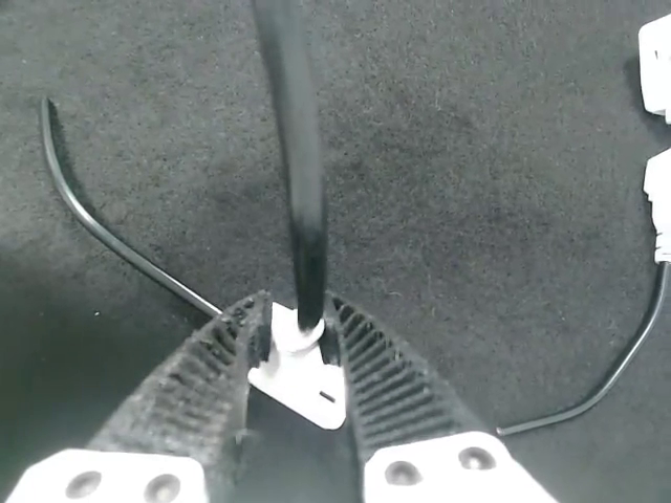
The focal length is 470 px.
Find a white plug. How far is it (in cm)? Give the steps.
Position in the image: (655, 34)
Opposite edges: (654, 21), (654, 113)
Span in pixels = 113 - 21 = 92 px
Physical span ≈ 4.9 cm
Distance from the camera = focal length · physical span / span in pixels = 470 · 4.9 / 92 = 25.0 cm
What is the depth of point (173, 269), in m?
0.20
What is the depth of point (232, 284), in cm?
19.8
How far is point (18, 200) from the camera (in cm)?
19.5
